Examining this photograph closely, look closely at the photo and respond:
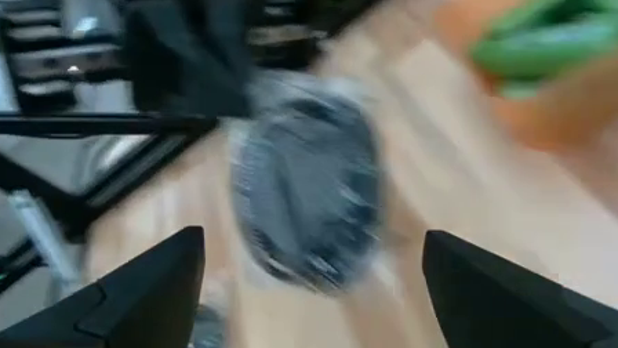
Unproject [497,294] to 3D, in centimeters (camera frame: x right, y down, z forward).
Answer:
(3.1, 2.0, 7.8)

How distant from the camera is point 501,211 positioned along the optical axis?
12.17 inches

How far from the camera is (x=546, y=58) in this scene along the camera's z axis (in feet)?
0.95

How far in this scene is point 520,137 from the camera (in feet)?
1.04

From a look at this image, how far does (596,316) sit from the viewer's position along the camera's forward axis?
6.7 cm

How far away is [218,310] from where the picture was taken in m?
0.40

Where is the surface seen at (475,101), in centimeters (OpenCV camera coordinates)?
(13.2, -5.8, 37.0)

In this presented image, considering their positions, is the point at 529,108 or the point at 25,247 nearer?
the point at 529,108

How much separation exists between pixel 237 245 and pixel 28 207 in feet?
1.01

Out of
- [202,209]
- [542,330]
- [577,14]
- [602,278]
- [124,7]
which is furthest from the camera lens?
[202,209]

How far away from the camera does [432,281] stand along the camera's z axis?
0.10m

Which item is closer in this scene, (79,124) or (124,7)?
(124,7)

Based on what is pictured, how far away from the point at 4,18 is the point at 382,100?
31.6 cm

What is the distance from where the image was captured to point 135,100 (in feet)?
0.77

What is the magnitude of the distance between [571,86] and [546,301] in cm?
23.3

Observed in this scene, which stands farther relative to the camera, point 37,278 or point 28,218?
point 37,278

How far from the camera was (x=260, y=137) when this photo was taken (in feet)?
0.67

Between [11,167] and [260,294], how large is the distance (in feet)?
1.23

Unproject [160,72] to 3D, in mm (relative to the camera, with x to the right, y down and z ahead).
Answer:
(-77, -53, 227)

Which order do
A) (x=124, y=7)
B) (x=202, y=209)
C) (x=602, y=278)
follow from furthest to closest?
1. (x=202, y=209)
2. (x=602, y=278)
3. (x=124, y=7)

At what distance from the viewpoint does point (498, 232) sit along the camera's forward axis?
11.92 inches

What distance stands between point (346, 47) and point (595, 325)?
18.77 inches

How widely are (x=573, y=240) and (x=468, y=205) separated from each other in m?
0.07
